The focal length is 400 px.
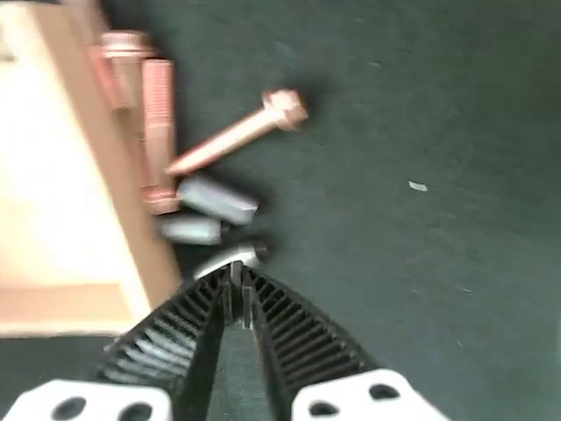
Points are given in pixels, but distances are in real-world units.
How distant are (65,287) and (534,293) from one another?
0.26 metres

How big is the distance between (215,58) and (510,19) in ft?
0.40

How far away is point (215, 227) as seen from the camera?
209 mm

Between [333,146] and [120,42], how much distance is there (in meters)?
0.11

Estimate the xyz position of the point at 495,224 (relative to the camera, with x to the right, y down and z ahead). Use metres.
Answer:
(0.105, 0.009, 0.188)

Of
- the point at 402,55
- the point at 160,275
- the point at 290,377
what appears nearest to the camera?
the point at 290,377

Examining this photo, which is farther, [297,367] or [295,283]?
[295,283]

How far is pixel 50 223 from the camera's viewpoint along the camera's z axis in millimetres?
227

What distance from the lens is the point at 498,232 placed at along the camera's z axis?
0.622ft

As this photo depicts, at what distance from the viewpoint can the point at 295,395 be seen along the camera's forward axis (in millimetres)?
76

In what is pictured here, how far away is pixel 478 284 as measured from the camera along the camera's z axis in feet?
0.66

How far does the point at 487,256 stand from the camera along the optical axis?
19.5 cm

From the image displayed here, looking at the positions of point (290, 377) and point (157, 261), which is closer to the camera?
point (290, 377)

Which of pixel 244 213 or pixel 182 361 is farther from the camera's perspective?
pixel 244 213

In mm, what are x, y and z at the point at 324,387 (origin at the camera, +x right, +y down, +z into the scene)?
(10, 35, 76)

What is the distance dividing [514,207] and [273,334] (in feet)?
0.48

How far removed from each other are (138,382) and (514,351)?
211 millimetres

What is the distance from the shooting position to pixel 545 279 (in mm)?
195

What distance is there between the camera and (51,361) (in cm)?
26.5

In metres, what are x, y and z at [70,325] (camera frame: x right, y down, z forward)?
(-0.119, 0.071, 0.235)

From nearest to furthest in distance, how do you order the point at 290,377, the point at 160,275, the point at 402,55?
the point at 290,377 → the point at 402,55 → the point at 160,275

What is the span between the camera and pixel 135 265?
196 millimetres

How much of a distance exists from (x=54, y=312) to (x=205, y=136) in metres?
0.15
